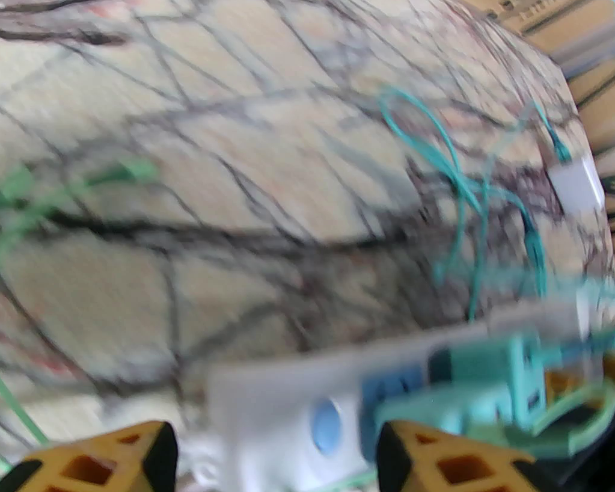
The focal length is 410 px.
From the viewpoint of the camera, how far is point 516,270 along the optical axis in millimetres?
274

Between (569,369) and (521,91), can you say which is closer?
(569,369)

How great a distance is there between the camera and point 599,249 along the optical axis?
0.397 meters

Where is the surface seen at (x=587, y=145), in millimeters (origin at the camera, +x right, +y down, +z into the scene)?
(404, -141, 448)

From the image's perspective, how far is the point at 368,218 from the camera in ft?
0.682

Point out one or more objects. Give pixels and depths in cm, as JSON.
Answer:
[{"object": "teal plug", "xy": [489, 379], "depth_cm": 13.4}]

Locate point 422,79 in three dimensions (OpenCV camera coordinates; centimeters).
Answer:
(8.4, -11.7, 25.9)

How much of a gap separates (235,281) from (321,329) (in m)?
0.046

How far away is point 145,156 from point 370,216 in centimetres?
11.6

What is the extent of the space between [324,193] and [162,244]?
0.272ft

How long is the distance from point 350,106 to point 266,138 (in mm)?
61

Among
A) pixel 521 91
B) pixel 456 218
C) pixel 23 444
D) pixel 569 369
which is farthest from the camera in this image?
pixel 521 91

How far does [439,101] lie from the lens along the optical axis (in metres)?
0.263

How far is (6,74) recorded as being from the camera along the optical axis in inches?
4.98

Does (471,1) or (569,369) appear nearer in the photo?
(569,369)

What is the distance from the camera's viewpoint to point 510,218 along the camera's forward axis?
0.926 feet

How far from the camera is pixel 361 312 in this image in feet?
0.639

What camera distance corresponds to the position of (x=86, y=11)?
5.89 inches
